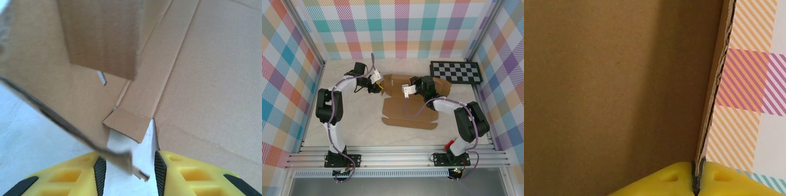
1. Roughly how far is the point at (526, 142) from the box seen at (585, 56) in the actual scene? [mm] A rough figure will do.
63 mm
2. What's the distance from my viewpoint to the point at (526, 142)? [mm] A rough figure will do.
184 mm
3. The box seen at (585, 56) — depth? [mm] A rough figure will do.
169 mm
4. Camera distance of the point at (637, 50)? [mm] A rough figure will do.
158 mm
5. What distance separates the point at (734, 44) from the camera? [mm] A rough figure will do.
418 mm
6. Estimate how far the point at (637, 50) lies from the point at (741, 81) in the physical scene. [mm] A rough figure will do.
291 mm
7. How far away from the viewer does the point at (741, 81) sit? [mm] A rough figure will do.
415 mm
